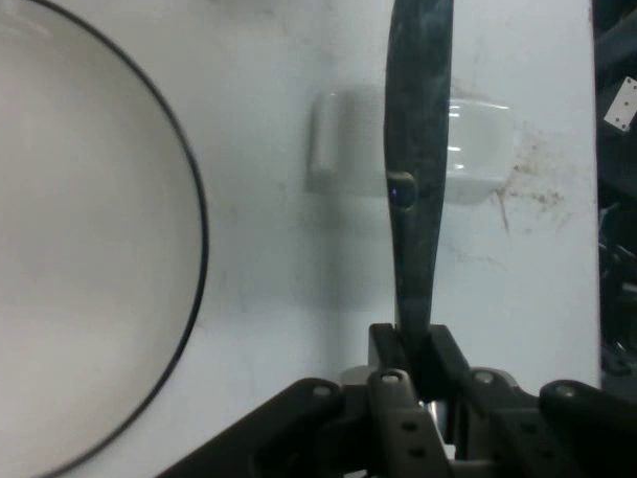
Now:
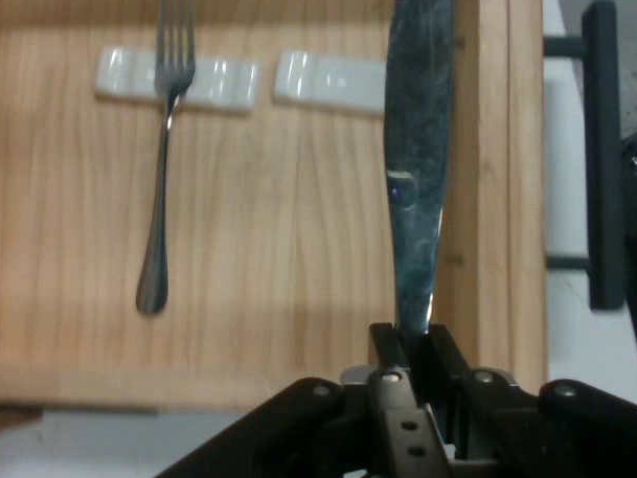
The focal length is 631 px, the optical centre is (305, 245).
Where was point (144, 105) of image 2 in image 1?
out of view
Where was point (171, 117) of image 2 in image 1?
out of view
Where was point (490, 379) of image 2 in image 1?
on the gripper
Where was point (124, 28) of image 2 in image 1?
out of view
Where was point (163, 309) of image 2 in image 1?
out of view
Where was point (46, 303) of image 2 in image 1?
out of view
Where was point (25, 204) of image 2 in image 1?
out of view
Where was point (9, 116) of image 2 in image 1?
out of view
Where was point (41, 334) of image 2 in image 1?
out of view
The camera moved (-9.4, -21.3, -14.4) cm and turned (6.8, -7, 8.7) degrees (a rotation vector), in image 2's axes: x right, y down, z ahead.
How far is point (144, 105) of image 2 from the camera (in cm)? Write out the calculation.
Same point in image 1: out of view, so can't triangulate
Estimated depth ~ 45.5 cm
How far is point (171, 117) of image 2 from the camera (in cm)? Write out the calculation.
Same point in image 1: out of view, so can't triangulate
Estimated depth ~ 45.2 cm
